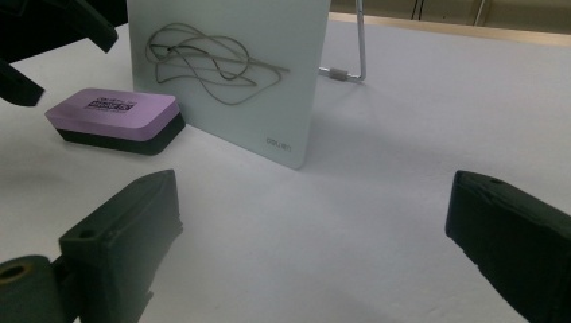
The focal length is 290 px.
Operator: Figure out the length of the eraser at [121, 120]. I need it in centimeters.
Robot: 11.5
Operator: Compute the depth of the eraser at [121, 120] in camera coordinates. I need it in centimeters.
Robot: 22.5
